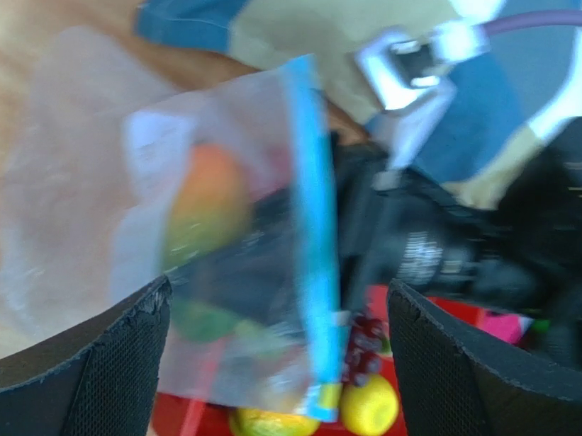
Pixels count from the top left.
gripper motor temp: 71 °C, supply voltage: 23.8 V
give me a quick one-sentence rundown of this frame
A blurry wrist-camera view with two dark ribbed gripper fingers at the bottom, a clear plastic sheet or bag with a blue edge, a black mechanical part beside it, and a red container holding colourful rounded items below.

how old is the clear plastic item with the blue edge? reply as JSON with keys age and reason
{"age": null, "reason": "can't tell the age from a photo"}

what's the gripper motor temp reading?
The gripper motor temp reads 71 °C.

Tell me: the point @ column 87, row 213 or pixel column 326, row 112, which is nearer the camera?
the point @ column 87, row 213

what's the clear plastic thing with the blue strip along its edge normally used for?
It looks like a clear plastic bag or pouch, which is normally used for holding and storing small items.

